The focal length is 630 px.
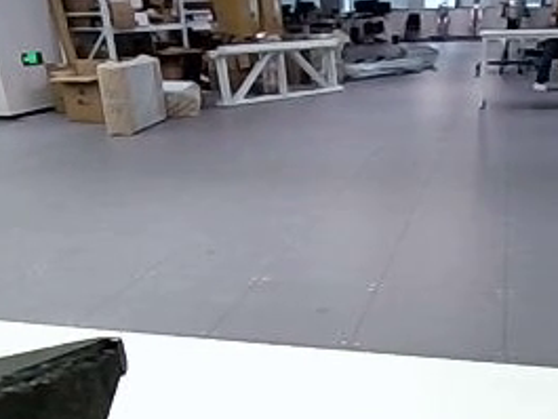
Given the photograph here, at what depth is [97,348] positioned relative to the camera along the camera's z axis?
3.67 inches

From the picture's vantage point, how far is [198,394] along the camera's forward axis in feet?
1.481

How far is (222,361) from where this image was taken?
49.0cm

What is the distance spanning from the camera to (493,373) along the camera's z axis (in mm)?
432

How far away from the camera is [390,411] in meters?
0.405

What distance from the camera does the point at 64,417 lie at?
0.082m

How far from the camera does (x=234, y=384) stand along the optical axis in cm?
45.9

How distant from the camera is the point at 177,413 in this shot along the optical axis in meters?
0.431

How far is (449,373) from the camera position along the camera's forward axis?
17.26 inches
